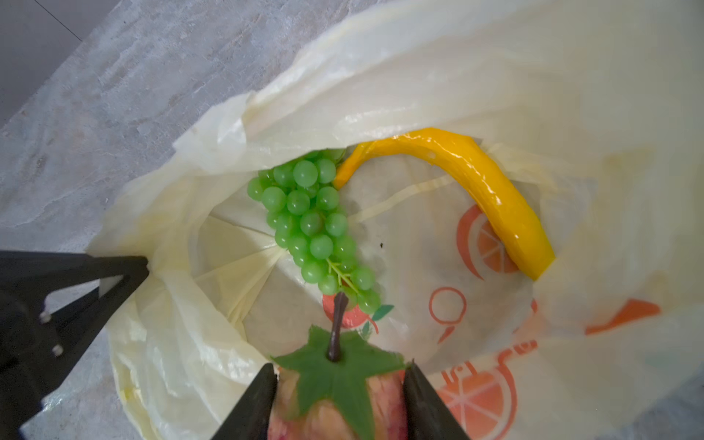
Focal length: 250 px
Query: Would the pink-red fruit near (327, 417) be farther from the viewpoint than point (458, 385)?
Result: No
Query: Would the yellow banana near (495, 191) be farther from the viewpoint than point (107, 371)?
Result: No
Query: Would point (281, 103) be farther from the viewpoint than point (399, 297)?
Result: No
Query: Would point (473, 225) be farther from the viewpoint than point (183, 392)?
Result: Yes
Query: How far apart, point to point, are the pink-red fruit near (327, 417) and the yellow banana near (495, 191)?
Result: 7.4 inches
